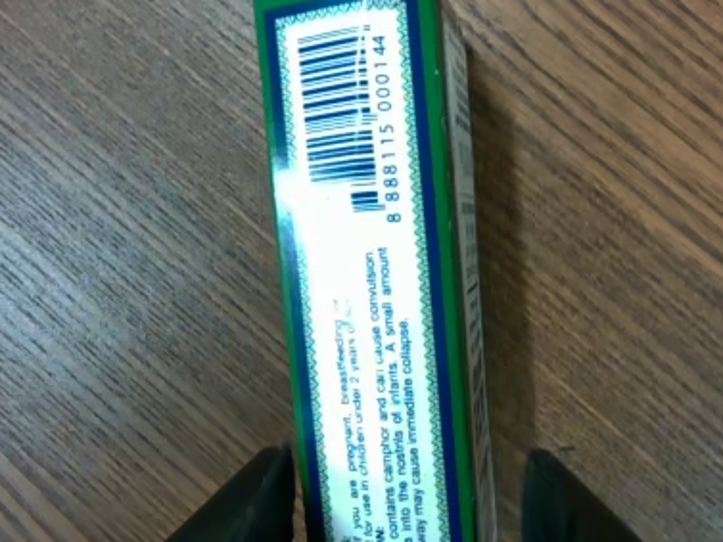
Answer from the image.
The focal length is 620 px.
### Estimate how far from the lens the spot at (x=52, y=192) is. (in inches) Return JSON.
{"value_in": 5.1}

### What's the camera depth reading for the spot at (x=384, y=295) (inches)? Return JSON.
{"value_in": 3.1}

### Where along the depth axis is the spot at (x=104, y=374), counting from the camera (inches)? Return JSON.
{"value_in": 5.2}

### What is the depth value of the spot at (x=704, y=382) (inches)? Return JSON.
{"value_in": 4.1}

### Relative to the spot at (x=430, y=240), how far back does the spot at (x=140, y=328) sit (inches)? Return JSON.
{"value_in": 2.0}

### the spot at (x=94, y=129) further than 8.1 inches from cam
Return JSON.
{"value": false}

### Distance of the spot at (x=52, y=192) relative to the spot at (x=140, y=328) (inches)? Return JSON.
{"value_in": 1.3}

